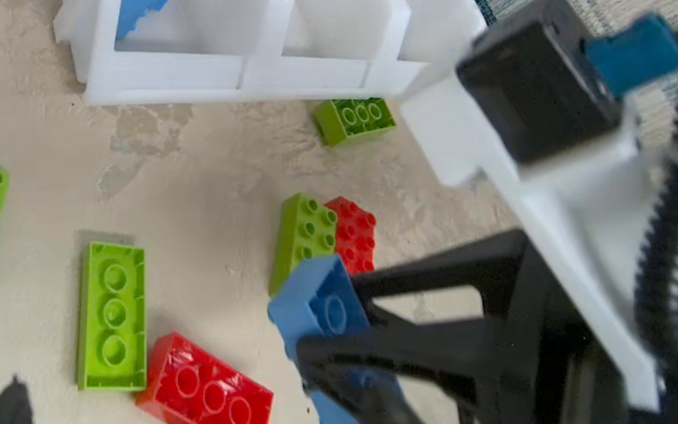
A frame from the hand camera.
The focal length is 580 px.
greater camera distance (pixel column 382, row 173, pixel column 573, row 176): Pixel column 382, row 173
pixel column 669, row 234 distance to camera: 16.1 centimetres
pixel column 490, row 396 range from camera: 18.2 centimetres
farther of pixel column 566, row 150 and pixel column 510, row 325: Pixel column 510, row 325
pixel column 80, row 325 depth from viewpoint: 28.0 centimetres
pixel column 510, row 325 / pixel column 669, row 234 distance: 5.0 centimetres
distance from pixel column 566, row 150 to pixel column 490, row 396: 6.5 centimetres
